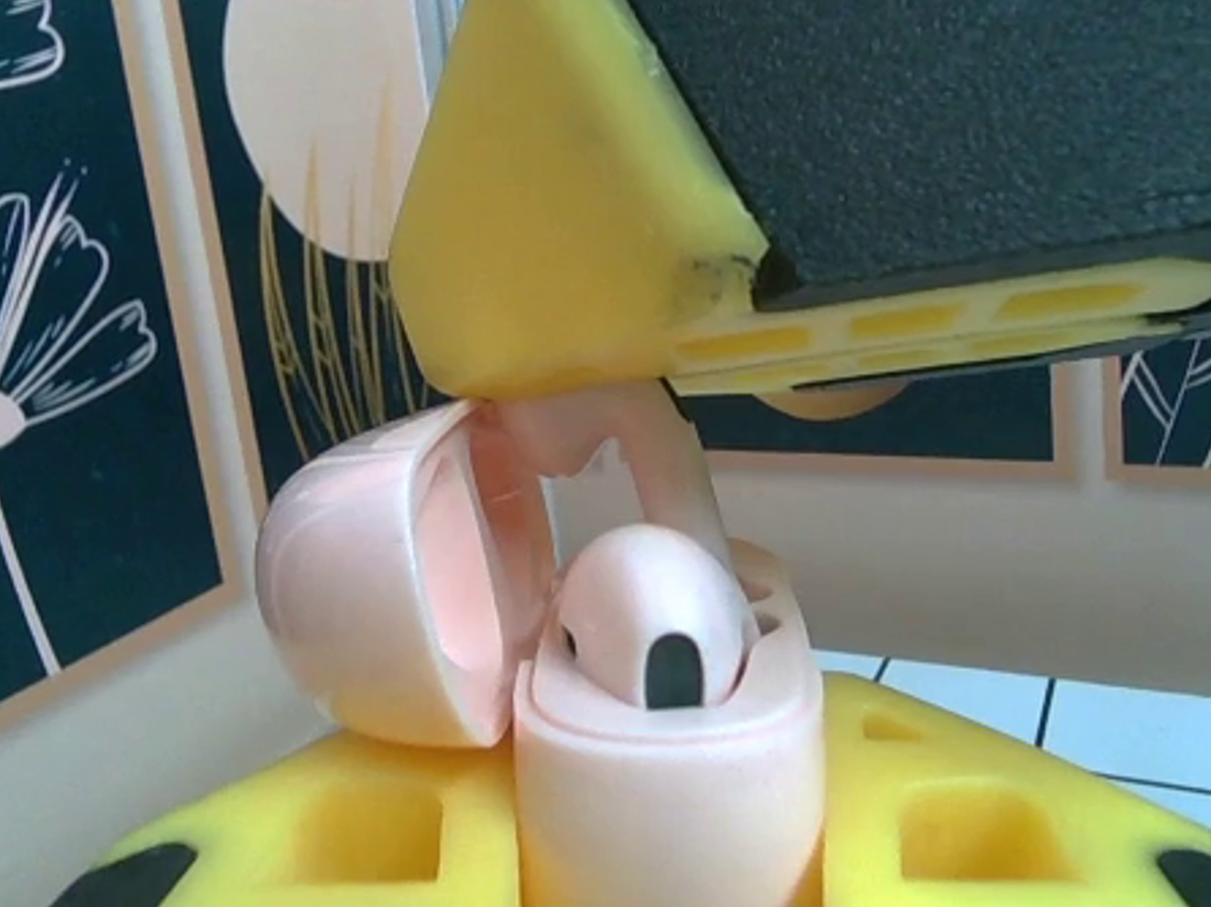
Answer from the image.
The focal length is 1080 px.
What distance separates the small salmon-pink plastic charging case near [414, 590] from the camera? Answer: 7.2 cm
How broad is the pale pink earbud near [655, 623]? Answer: 1.3 cm
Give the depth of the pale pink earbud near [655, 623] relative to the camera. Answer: 7.0 cm
